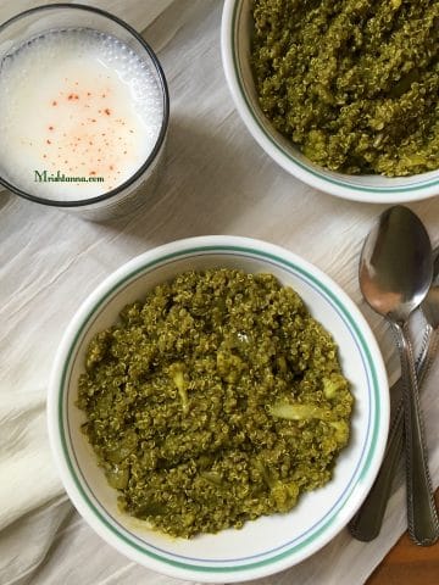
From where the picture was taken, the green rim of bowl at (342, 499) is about 57.0cm away.
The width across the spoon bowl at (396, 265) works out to 3.6cm.
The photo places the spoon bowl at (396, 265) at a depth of 60.7cm.
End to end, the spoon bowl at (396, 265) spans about 5.7cm.
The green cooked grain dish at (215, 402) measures 12.7cm across.
